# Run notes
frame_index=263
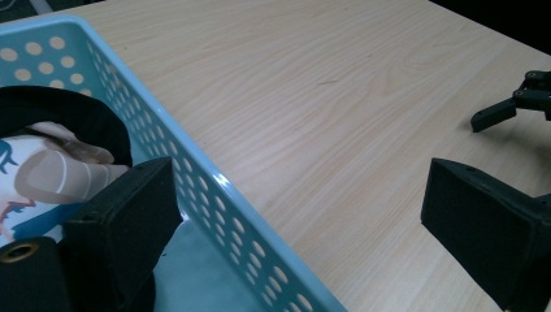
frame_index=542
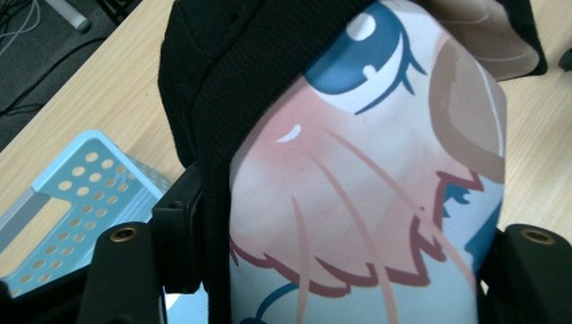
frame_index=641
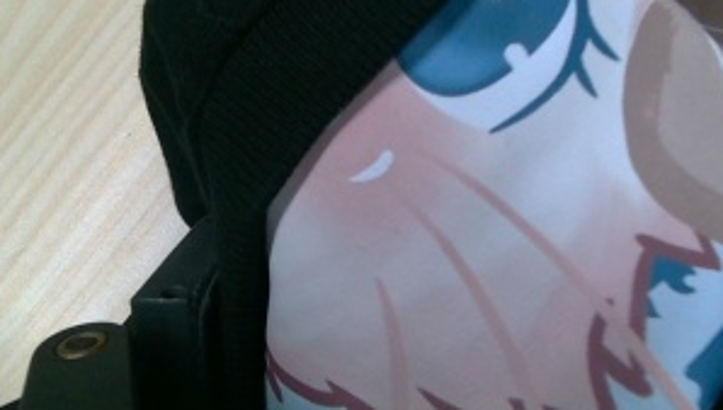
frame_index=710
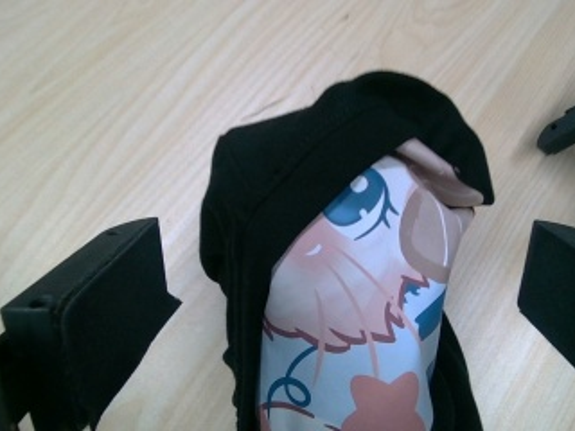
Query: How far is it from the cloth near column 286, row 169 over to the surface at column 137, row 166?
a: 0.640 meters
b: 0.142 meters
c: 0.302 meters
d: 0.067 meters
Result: b
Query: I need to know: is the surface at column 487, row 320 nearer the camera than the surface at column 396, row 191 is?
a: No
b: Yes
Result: a
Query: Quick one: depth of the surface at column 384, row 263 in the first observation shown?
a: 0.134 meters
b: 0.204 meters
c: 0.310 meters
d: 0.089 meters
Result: b
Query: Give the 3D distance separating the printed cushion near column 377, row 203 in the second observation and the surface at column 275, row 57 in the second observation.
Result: 0.031 meters.
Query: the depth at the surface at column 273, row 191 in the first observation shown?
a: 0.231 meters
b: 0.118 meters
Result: a
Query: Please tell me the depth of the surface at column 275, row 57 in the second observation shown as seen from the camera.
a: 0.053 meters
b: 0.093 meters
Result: a
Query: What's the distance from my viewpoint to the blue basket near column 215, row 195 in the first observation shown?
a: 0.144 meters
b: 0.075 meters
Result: a
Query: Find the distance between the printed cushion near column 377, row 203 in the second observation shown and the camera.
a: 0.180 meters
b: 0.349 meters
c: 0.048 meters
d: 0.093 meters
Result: c
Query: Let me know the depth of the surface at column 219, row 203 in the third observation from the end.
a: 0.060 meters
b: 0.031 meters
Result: a
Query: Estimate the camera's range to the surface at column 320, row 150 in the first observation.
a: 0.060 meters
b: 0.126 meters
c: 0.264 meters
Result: c
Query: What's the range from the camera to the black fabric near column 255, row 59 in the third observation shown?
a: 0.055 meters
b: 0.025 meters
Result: a
